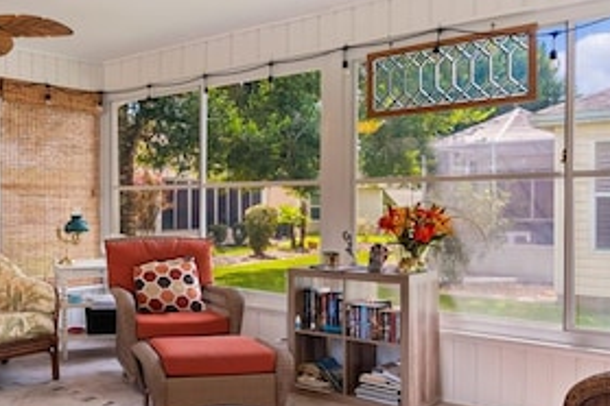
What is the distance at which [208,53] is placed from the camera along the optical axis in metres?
5.46

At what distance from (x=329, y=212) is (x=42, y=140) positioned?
2.67 m

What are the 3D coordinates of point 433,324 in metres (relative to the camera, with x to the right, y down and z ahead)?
(0.76, 0.76, 4.30)

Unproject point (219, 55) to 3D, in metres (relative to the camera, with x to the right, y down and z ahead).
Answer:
(-0.73, -1.23, 5.41)

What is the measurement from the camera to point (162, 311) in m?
4.29

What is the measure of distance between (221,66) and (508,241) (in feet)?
8.41

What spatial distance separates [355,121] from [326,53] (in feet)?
1.80

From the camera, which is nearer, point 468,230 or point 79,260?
point 468,230

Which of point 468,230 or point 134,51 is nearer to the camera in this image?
point 468,230

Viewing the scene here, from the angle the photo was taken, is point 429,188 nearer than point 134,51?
Yes

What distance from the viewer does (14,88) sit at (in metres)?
5.27

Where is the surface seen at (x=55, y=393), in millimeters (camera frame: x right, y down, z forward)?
(-1599, 1240, 3915)

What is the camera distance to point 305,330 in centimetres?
440

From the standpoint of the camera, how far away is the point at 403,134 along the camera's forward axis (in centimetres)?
468

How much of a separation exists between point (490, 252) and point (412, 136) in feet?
2.96

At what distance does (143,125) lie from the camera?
5.99 meters

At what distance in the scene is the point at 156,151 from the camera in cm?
591

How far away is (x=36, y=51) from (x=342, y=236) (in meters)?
3.13

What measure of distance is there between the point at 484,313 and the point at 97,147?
374cm

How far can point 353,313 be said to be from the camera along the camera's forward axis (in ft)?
13.8

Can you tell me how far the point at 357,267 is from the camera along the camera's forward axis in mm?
4453
